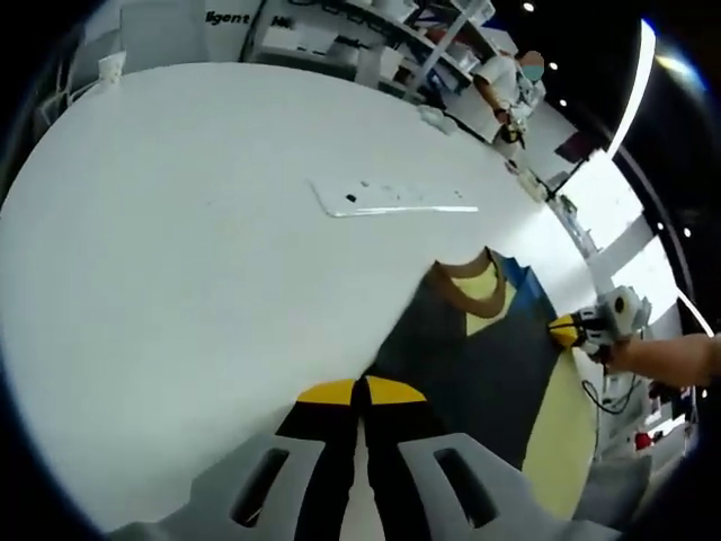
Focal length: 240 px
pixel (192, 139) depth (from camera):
166mm
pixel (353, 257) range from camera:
175mm
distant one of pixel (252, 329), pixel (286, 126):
pixel (286, 126)
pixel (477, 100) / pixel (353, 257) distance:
1467mm
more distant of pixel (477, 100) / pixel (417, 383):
pixel (477, 100)
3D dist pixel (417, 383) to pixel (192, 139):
289mm
